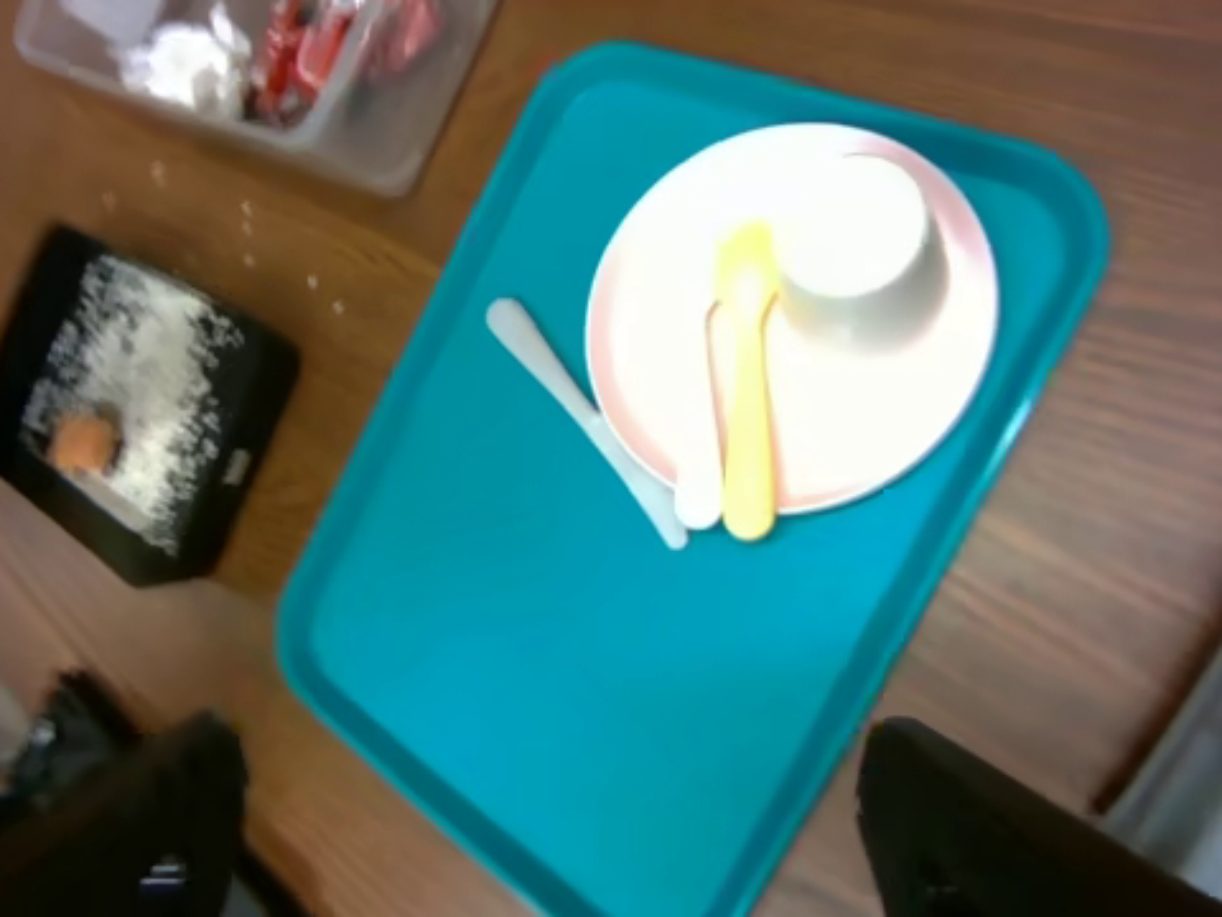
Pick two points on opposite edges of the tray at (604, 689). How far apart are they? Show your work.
Physical size ≈ 41.0 cm
Opposite edges: (477, 852), (861, 99)
Size in the image = √((861 − 477)² + (852 − 99)²) = 845 px
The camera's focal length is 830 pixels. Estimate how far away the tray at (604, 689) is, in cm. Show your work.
Depth = focal length × physical size / size in the image = 830 × 41.0 / 845 = 40.3 cm
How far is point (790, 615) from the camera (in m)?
0.375
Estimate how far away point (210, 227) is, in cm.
59.9
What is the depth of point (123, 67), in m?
0.617
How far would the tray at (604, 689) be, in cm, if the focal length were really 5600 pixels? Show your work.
Depth = focal length × physical size / size in the image = 5600 × 41.0 / 845 = 271.7 cm
